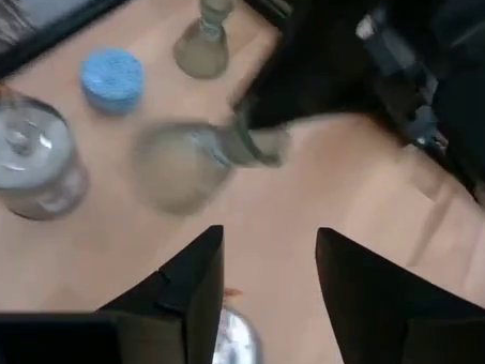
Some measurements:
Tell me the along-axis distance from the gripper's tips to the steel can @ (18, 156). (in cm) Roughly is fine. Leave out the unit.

14

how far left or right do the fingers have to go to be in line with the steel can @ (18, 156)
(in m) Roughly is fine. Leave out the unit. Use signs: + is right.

-0.17

